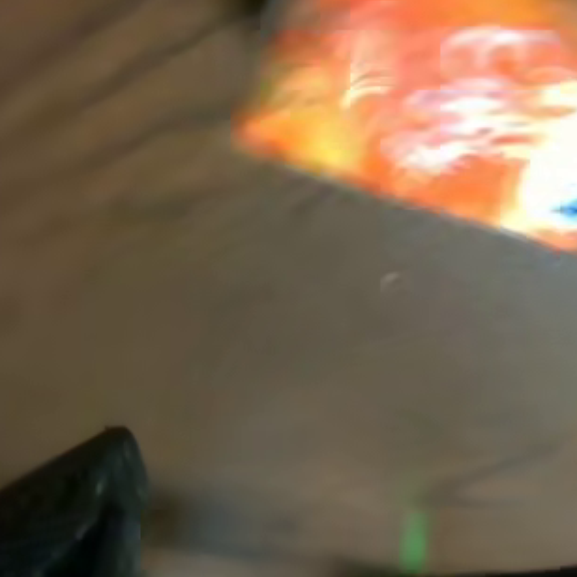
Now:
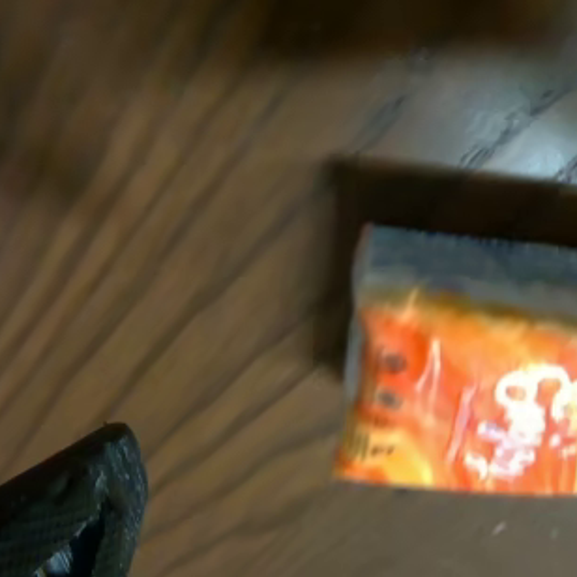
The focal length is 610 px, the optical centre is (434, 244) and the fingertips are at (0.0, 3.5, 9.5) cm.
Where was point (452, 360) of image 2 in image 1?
out of view
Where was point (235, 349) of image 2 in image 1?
out of view
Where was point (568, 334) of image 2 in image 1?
out of view
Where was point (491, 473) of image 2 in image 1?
[408, 166]
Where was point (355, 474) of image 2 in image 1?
[251, 138]
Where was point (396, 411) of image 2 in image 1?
[321, 44]
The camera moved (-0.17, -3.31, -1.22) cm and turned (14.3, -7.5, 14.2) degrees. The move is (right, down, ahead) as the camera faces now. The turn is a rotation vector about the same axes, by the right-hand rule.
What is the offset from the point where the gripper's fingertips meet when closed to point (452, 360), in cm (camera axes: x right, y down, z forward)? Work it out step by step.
In image 1: out of view, so can't triangulate
Estimated depth ~ 10.6 cm
Right of the camera = (x - centre x) * depth / focal length = (452 - 434) * 10.6 / 610 = 0.3 cm
Down from the camera = (y - centre y) * depth / focal length = (360 - 244) * 10.6 / 610 = 2.0 cm
Offset = (right, down, depth) - fingertips = (0.3, 2.0, 10.6) - (0.0, 3.5, 9.5) = (0.3, -1.5, 1.1) cm
Between the fingers? no
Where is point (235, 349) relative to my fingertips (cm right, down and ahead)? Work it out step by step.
In image 1: out of view, so can't triangulate
Estimated depth ~ 13.9 cm
Right of the camera = (x - centre x) * depth / focal length = (235 - 434) * 13.9 / 610 = -4.5 cm
Down from the camera = (y - centre y) * depth / focal length = (349 - 244) * 13.9 / 610 = 2.4 cm
Offset = (right, down, depth) - fingertips = (-4.5, 2.4, 13.9) - (0.0, 3.5, 9.5) = (-4.5, -1.1, 4.4) cm
Between the fingers? no
